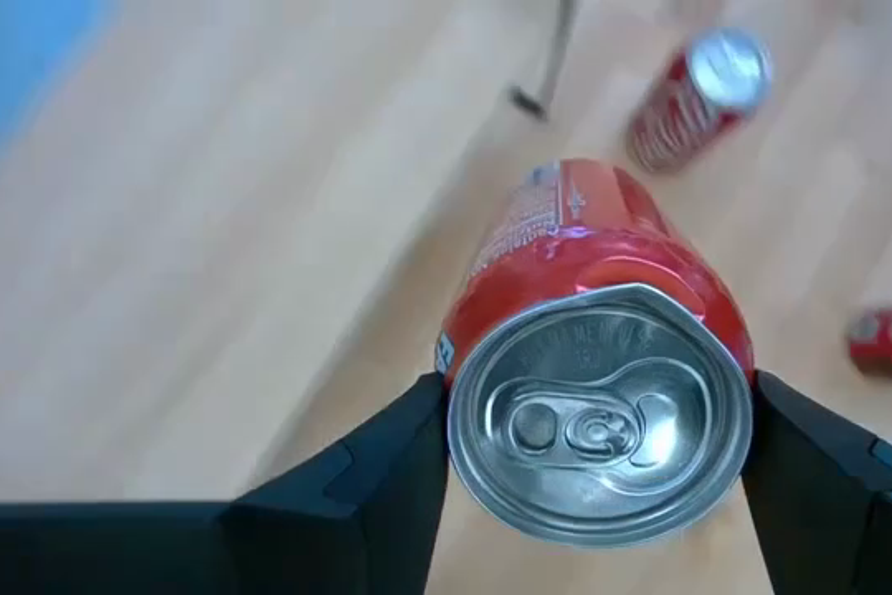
Looking at the picture, what's the actual width of the red cola can at (709, 91)?
Answer:
Something like 5.6 cm.
Find the depth of the red cola can at (709, 91).
Answer:
Maybe 32.9 cm.
